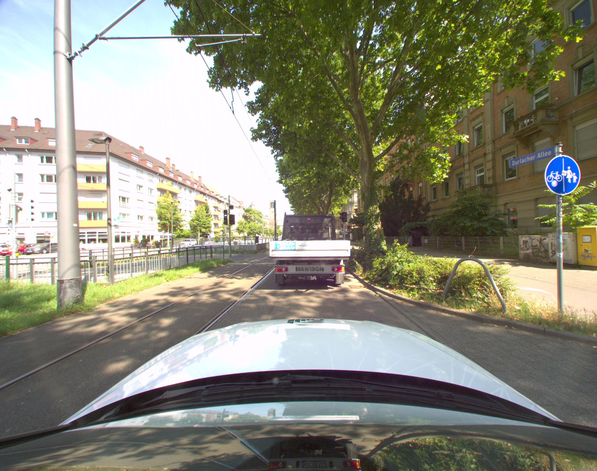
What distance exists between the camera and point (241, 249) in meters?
20.6

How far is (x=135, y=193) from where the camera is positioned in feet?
135

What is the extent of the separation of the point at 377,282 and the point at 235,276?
525cm

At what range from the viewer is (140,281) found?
279 inches

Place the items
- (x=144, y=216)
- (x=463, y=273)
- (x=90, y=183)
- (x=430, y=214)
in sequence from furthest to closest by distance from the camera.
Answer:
1. (x=144, y=216)
2. (x=90, y=183)
3. (x=430, y=214)
4. (x=463, y=273)

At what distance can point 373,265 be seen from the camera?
6912 millimetres

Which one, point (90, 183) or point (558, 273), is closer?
point (558, 273)

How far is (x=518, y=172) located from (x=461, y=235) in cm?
715

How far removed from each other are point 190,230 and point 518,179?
54576mm

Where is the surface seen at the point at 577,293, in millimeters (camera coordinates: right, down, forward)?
(6123, 1302, 4970)

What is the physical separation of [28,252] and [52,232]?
10.4 ft

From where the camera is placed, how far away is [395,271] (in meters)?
5.78

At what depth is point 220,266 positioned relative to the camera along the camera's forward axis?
11.3m

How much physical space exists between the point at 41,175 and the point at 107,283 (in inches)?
1780

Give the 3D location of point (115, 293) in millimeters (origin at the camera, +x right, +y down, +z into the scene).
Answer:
(-4767, 1505, 5697)

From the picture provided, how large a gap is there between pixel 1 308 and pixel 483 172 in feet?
88.3

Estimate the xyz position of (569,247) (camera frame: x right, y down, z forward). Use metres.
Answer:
(8.80, 0.42, 7.37)

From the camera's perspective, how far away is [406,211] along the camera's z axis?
23.8 meters

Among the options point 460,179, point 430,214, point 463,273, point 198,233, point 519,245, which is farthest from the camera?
point 198,233

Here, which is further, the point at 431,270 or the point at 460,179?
the point at 460,179

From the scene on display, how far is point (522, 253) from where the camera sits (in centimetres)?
919

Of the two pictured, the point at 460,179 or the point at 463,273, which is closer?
the point at 463,273

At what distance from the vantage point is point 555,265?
25.7 ft
